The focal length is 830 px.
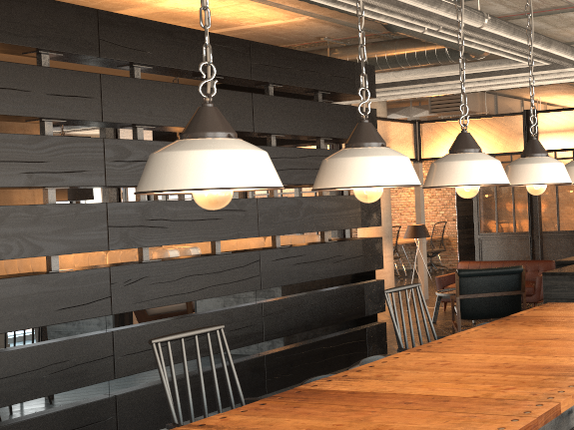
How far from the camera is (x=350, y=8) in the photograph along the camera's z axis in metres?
5.36

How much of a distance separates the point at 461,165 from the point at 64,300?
293 centimetres

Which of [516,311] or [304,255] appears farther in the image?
[516,311]

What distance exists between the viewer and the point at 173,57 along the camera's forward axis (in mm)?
6048

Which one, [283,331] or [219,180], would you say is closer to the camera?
[219,180]

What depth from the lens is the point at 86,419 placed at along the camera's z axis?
18.1 feet

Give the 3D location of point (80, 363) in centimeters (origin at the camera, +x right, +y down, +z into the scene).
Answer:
(-110, 85, 551)

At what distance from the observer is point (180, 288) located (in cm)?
604

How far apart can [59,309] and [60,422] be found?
0.63 m

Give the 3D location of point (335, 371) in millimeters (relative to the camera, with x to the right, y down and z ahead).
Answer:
(410, 1307, 7251)

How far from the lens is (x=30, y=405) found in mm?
5352

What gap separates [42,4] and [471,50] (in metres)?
3.15

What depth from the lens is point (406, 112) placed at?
13.4 meters

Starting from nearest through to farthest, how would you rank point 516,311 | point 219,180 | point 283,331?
point 219,180, point 283,331, point 516,311

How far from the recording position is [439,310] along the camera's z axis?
11.4 meters

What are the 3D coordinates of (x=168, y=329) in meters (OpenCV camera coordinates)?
(-0.70, 0.74, 5.96)

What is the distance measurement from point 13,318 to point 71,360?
1.39 feet

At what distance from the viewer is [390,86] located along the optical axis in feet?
28.7

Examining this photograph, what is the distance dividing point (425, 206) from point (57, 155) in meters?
13.5

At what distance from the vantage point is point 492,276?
845cm

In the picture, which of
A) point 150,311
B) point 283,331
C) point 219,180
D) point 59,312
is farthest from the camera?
point 283,331

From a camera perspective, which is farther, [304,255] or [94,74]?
[304,255]

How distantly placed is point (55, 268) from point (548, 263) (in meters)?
6.87
